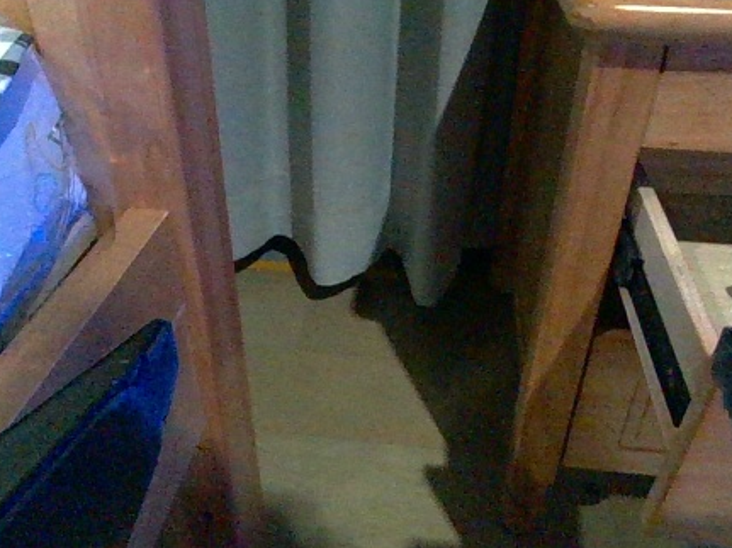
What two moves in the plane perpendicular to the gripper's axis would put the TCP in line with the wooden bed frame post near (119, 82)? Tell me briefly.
The gripper should go 12.7 centimeters left and 3.4 centimeters down.
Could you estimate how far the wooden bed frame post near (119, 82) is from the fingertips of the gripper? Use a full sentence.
Right now, the wooden bed frame post near (119, 82) is 25.3 centimeters from the gripper tips.
